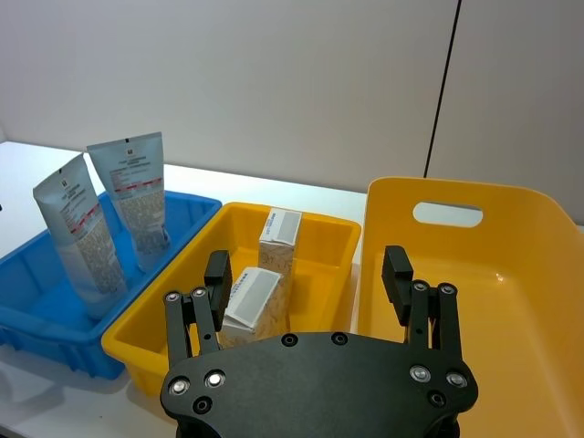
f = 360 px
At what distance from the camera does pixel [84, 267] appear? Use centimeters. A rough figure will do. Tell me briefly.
35 cm or so.

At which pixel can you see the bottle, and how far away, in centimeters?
I can't find the bottle in this picture.

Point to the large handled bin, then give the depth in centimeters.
[474, 275], 45 cm

